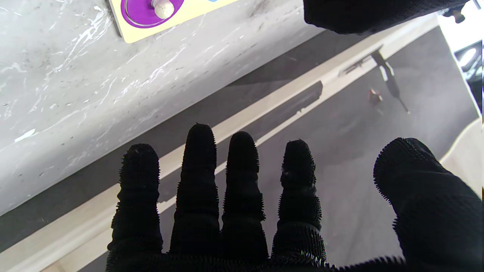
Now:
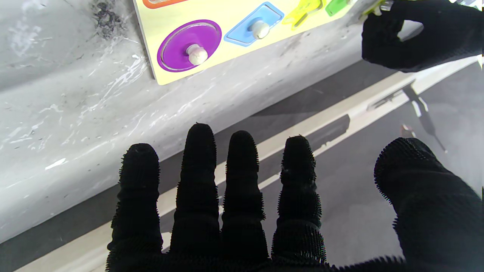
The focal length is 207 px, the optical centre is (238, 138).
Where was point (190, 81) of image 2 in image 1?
[159, 41]
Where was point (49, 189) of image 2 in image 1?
[22, 166]
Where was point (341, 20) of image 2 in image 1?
out of view
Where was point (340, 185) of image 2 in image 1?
[315, 148]
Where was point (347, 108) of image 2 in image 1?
[320, 75]
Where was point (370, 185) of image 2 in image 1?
[342, 147]
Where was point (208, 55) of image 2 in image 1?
[175, 8]
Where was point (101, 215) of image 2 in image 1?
[81, 193]
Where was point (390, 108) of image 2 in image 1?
[359, 74]
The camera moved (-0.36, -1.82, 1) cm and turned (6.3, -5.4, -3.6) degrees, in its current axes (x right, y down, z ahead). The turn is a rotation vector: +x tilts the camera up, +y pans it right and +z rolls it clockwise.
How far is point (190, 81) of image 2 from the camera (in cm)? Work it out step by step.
Match in image 1: (159, 41)
Lens distortion: small
With the camera's turn undone = (159, 41) rotated by (-6.3, 5.4, 3.6) degrees = (189, 66)
Disparity in y = 66 − 81 = -15 px
Pixels from centre = 66 − 138 = -72 px
Depth = (focal length × move down − pixels from centre × move ahead) ÷ disparity = (207 × (-1.82) − (-72) × 1) ÷ (-15) = (-376.74 − (-72)) ÷ (-15) = -304.74 ÷ (-15) = 20.3 cm
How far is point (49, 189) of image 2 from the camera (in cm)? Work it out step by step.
Match in image 1: (22, 166)
Lens distortion: too large to triangulate
Depth by eye ≈ 25.5 cm
